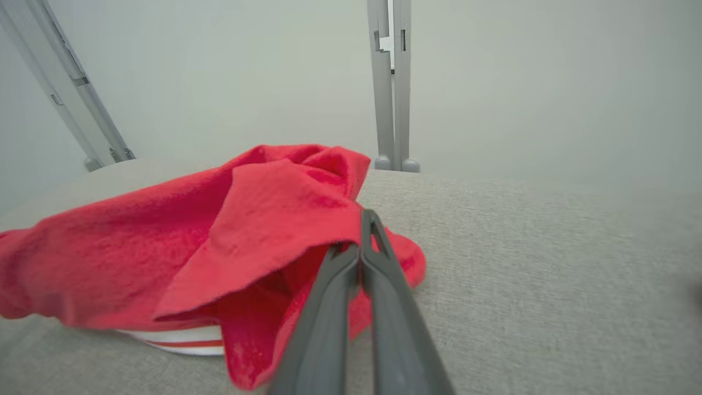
[request] If I drew a straight line from the surface at (593, 211) to the surface at (280, 81), how long would it be?
1) 629 millimetres
2) 1319 millimetres
3) 1911 millimetres
4) 911 millimetres
[reply] 1
[request] What is the distance between the camera and the surface at (593, 211)?
1) 159 millimetres
2) 70 millimetres
3) 106 millimetres
4) 238 millimetres
[reply] 4
[request] Range to the surface at (478, 112)?
1) 322 millimetres
2) 1371 millimetres
3) 846 millimetres
4) 522 millimetres
[reply] 4
[request] Any idea how far the surface at (204, 105) is from the surface at (655, 261)?
1) 1467 millimetres
2) 915 millimetres
[reply] 2
[request] Is the surface at (204, 105) in excess of 2000 millimetres from the lens?
1) No
2) Yes
[reply] 1
[request] For this image, determine the depth of the surface at (280, 81).
1) 1009 millimetres
2) 644 millimetres
[reply] 2
[request] Please give distance of the surface at (381, 38) from the surface at (262, 52).
1) 283 millimetres
2) 176 millimetres
[reply] 1
[request] Tell me the distance between the camera and the surface at (381, 38).
1) 518 millimetres
2) 1666 millimetres
3) 289 millimetres
4) 929 millimetres
[reply] 1
